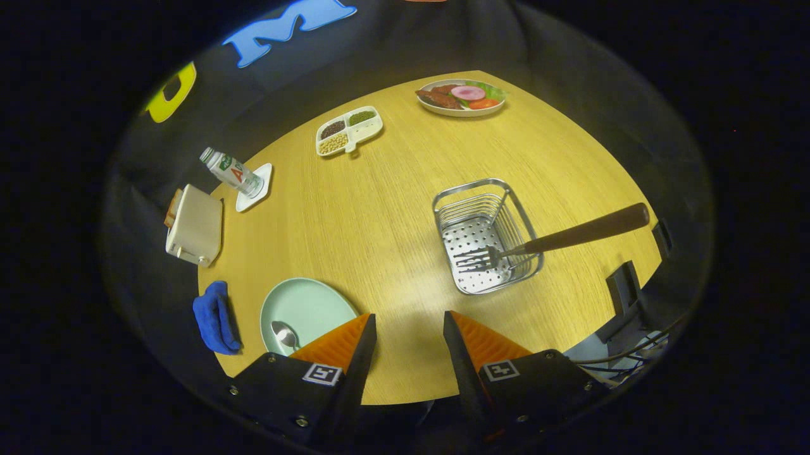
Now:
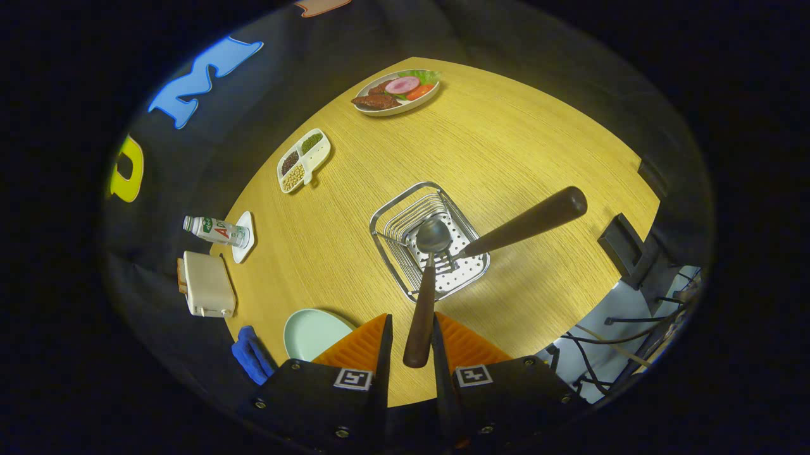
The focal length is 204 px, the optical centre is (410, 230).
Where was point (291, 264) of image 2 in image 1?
[300, 228]
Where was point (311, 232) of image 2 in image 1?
[336, 201]
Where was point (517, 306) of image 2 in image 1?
[526, 320]
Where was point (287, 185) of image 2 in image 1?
[324, 149]
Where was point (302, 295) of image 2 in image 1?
[302, 262]
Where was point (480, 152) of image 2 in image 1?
[528, 173]
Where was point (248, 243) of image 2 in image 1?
[258, 194]
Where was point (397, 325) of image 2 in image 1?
[401, 316]
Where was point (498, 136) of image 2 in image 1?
[546, 164]
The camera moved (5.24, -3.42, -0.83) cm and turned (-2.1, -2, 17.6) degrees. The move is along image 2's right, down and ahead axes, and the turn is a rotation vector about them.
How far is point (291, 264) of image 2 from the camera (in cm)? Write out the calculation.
In image 1: (300, 228)
Lens distortion: too large to triangulate
Depth: about 34.5 cm
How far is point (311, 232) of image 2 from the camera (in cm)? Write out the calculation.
In image 1: (336, 201)
Lens distortion: too large to triangulate
Depth: about 34.8 cm
